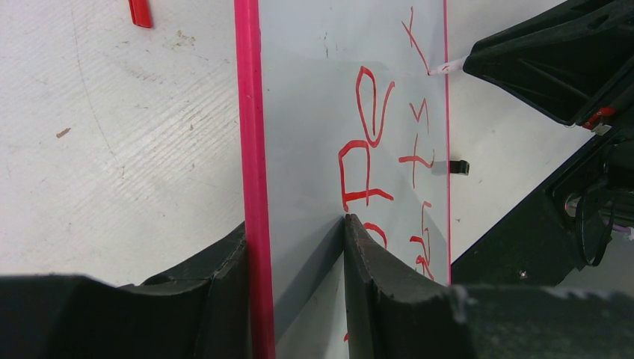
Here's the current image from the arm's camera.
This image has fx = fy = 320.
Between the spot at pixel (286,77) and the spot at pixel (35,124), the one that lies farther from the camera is the spot at pixel (35,124).
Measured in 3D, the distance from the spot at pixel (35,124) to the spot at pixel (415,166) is 30.1 centimeters.
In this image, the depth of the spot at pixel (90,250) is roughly 28.0 centimeters.
